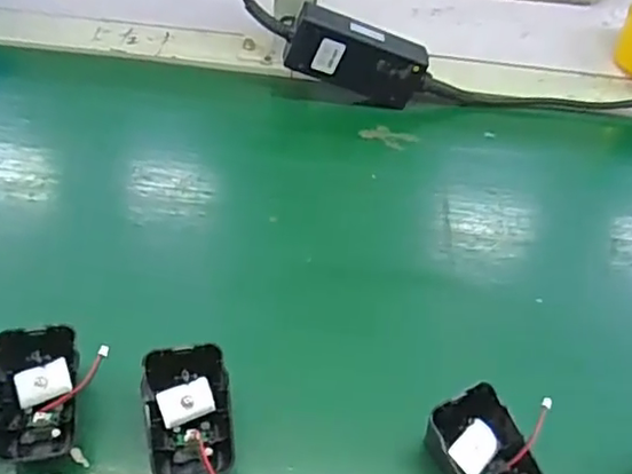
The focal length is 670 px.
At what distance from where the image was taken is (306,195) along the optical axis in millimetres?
660

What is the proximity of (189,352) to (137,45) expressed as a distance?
0.369 meters

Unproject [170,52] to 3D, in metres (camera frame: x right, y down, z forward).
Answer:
(-0.135, -0.172, 0.619)

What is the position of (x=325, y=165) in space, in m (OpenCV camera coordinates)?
(0.010, -0.071, 0.656)

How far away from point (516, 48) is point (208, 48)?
309 millimetres

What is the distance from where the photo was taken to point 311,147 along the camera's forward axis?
64.9 cm

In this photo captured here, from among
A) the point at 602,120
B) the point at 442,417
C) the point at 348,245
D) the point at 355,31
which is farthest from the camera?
the point at 348,245

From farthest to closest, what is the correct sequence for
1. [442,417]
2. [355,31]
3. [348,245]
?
[348,245]
[355,31]
[442,417]

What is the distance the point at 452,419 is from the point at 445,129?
1.127 ft

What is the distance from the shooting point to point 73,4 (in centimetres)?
67.5

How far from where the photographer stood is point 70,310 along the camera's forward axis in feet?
2.227

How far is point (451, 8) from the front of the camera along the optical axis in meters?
0.716

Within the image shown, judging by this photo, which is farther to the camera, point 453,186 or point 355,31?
point 453,186

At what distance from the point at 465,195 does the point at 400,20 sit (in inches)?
8.00

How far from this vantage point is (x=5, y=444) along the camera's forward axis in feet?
1.150

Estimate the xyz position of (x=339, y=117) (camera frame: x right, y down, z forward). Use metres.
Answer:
(0.023, -0.116, 0.644)

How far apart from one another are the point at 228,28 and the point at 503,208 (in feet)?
1.046

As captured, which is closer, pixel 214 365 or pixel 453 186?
pixel 214 365

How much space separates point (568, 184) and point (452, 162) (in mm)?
107

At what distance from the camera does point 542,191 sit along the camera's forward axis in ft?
2.043

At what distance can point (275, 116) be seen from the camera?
0.641m

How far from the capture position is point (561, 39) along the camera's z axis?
68.5 centimetres

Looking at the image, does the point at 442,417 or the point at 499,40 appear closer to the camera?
the point at 442,417
